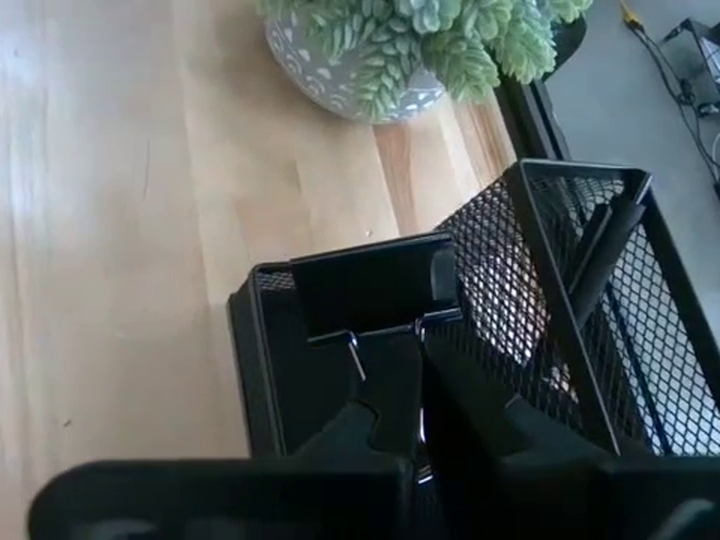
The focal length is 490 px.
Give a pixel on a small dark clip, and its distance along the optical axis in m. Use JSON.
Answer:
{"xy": [371, 293], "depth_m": 0.108}

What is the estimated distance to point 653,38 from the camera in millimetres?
2456

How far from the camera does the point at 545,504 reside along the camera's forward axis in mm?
45

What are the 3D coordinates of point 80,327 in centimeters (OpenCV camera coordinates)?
(-8.5, 1.8, 15.1)

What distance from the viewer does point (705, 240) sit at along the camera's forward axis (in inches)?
80.17

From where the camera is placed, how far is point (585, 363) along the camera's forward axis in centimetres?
10.6

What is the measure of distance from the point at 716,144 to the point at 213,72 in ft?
9.238

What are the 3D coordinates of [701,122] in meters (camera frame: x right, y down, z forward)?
(1.741, -0.754, 2.392)

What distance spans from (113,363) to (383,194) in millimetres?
129

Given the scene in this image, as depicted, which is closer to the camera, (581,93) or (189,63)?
(189,63)

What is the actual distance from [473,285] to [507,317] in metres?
0.015

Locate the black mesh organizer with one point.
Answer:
(596, 345)

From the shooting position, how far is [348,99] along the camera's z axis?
20.2 cm

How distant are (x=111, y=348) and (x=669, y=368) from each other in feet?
0.547

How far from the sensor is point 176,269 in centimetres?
17.0

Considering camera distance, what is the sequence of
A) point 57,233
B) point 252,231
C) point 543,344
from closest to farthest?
point 543,344 < point 57,233 < point 252,231

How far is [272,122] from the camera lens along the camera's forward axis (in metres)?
0.209

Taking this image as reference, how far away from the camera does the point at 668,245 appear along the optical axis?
5.35 inches

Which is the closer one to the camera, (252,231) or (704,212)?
(252,231)
